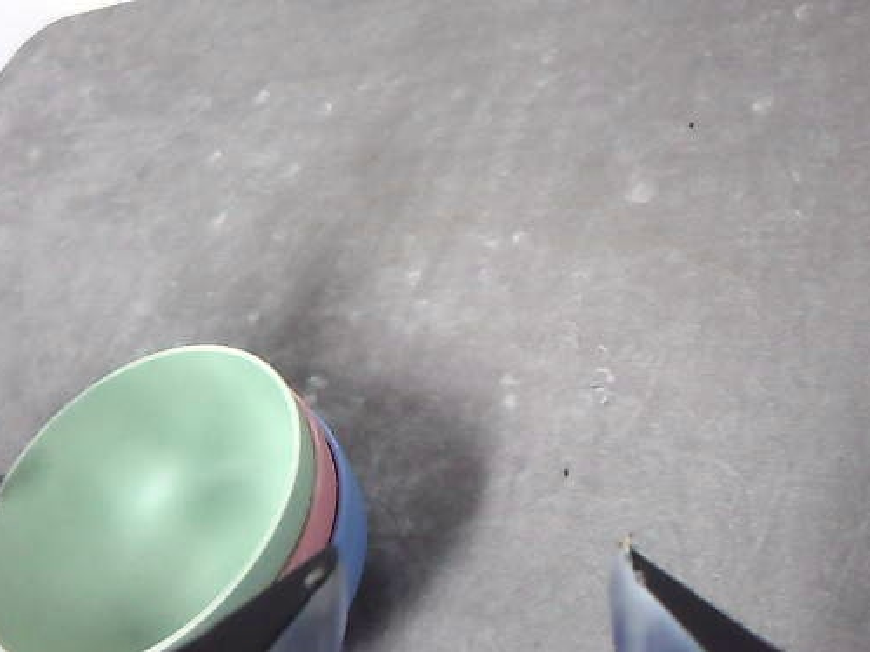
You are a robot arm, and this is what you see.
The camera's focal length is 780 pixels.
Looking at this photo, what's the depth of the green bowl near <153, 508>? Give it in centimetres.
39.5 cm
Estimate how far the green bowl near <153, 508> sits to the left or right of the gripper tips. Give it in centimetres.
left 16.2 cm
